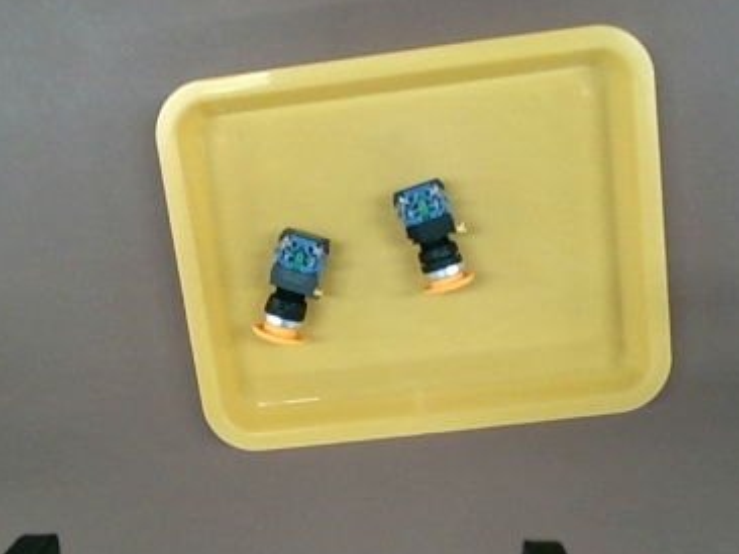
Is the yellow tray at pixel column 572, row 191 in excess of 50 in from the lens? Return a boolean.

False

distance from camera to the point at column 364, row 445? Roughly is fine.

Roughly 23 in.

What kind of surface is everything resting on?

It all rests on a plain, grey-brown surface.

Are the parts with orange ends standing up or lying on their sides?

Lying on their sides

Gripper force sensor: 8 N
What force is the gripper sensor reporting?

The gripper force sensor reports 8 N.

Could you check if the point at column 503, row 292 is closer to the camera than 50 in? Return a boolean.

True

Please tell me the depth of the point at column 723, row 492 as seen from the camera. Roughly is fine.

Roughly 23 in.

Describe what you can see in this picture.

A yellow rectangular tray with rounded corners sits on a plain grey-brown surface. Inside it lie two similar parts, each with a blue and black body, a black neck, a silver ring and an orange cap. The dark tips of a gripper show at the bottom edge of the view.

